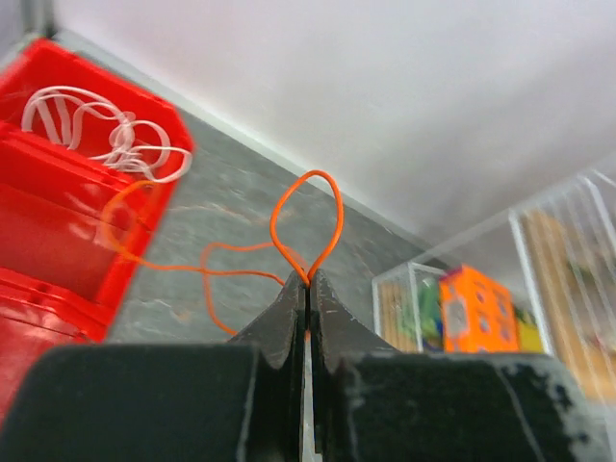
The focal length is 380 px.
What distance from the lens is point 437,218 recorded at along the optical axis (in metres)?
0.65

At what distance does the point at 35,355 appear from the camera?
1.096ft

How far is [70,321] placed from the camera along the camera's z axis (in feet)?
1.00

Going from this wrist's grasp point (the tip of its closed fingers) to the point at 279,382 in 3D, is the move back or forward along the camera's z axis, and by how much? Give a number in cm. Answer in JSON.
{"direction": "back", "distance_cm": 10.6}

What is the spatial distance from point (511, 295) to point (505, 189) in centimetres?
15.8

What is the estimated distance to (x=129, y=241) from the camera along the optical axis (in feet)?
1.23

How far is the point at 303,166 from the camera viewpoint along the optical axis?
1.956ft

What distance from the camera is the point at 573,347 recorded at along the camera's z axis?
0.33 m

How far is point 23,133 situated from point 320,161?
37.3 centimetres

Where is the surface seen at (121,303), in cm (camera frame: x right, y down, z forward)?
(-20.0, 7.5, 38.9)

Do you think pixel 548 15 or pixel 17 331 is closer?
pixel 17 331

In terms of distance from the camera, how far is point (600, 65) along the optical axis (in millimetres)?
397

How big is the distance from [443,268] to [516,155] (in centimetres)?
22.9

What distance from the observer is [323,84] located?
48.2cm

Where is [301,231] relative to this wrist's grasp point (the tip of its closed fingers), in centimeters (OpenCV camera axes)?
(-1.5, -2.0, 39.7)

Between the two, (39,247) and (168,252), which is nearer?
(39,247)

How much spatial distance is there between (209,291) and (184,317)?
0.136 feet

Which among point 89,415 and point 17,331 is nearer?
point 89,415

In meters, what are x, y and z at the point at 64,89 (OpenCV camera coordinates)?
(-0.267, -0.151, 0.398)

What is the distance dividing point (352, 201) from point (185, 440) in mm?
605

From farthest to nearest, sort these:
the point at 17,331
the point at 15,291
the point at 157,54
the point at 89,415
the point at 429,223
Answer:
the point at 429,223
the point at 157,54
the point at 17,331
the point at 15,291
the point at 89,415

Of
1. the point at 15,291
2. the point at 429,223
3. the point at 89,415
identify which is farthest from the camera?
the point at 429,223

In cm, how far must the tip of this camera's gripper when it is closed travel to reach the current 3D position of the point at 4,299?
26.8

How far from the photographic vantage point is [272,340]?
8.2 cm

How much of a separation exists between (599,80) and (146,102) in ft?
1.63

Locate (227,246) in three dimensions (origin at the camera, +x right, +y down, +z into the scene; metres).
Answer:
(-0.109, 0.019, 0.476)

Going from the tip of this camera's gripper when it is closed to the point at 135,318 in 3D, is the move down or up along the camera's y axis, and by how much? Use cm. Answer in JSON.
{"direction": "down", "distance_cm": 7.0}
